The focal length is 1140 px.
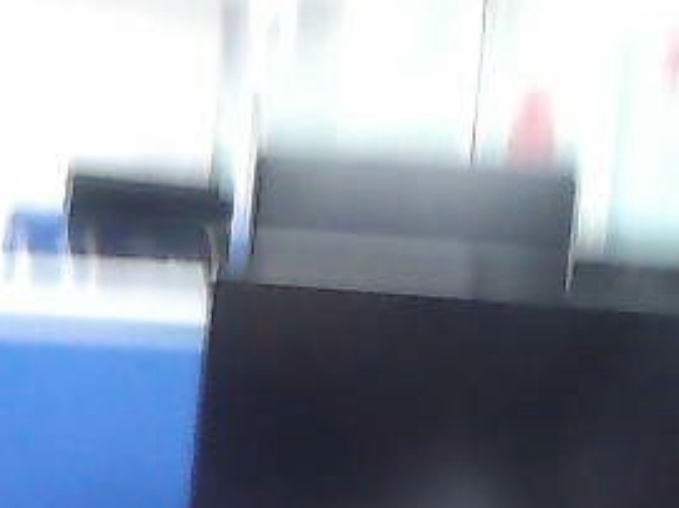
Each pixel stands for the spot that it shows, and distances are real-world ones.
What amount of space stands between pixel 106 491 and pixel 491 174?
54.7cm

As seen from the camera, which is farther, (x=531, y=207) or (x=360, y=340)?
(x=531, y=207)

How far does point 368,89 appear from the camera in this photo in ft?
13.228

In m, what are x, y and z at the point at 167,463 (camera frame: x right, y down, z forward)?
(-0.105, 0.128, 0.706)

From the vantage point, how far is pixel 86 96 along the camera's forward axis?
4008mm

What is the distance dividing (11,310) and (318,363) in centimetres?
21.3

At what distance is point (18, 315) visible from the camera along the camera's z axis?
680mm

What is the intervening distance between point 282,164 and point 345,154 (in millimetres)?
61

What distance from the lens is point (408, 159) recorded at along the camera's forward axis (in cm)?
110.1

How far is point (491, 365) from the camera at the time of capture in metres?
0.589

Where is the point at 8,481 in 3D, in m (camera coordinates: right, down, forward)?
(-0.194, 0.133, 0.684)

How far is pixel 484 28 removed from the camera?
3405 mm

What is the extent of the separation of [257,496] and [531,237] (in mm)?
603

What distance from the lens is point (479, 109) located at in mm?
3393

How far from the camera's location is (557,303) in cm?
59.3

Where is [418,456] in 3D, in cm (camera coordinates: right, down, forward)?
(4.1, 10.3, 58.5)

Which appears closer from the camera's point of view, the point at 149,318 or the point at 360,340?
the point at 360,340

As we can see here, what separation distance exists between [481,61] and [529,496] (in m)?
2.900

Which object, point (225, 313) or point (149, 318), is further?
point (149, 318)

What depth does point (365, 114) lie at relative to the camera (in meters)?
4.016

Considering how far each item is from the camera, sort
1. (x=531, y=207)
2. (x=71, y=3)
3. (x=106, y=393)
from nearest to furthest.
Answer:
(x=106, y=393), (x=531, y=207), (x=71, y=3)

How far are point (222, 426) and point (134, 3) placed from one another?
3.667 m

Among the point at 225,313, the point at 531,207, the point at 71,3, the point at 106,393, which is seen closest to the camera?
the point at 225,313
